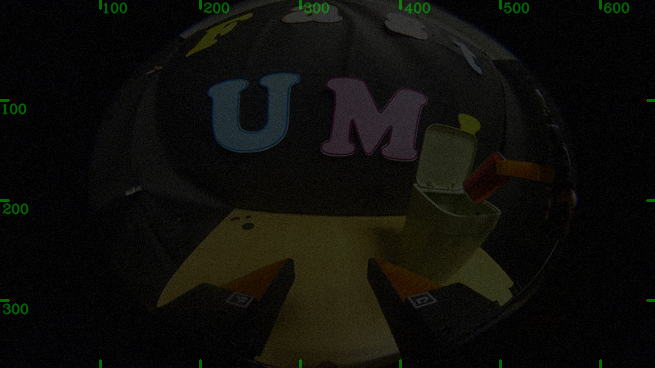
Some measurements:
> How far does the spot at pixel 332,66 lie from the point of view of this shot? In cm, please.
36.3
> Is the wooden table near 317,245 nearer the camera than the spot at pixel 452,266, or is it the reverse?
spot at pixel 452,266
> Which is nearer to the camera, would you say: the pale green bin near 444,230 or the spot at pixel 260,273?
spot at pixel 260,273
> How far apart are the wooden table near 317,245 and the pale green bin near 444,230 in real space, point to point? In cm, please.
41.2
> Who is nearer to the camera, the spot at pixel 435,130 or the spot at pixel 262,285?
spot at pixel 262,285
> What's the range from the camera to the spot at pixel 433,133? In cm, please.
34.5
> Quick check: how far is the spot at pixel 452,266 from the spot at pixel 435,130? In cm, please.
40.3
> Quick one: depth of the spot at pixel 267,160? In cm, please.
51.5
